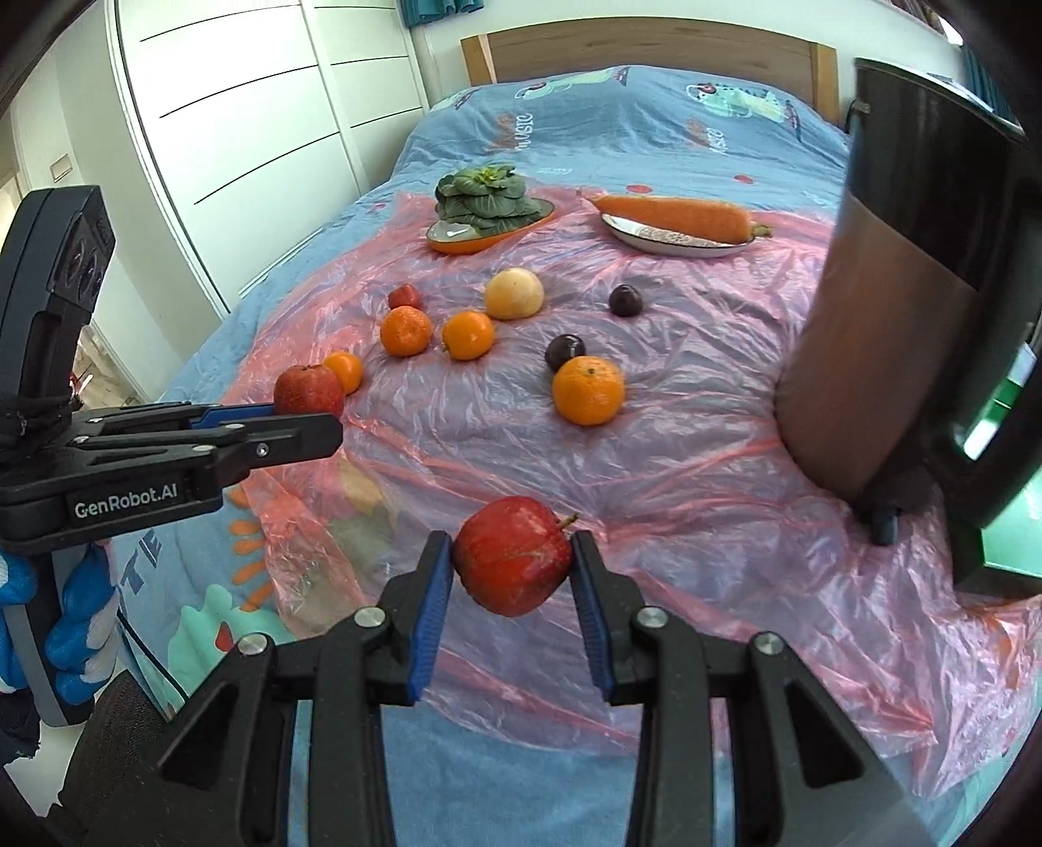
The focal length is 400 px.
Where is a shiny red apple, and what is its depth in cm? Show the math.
Location: (512, 554)
Edges: (466, 590), (558, 521)
Size in pixels = √((558 - 466)² + (590 - 521)²) = 115 px
True size ≈ 3.3 cm
Distance from the camera = focal length × true size / size in pixels = 400 × 3.3 / 115 = 11.5 cm
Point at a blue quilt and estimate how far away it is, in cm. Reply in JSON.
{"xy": [638, 130], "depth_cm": 75.6}
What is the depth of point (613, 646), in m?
0.071
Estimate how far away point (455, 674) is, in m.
0.164
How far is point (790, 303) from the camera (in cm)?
26.2
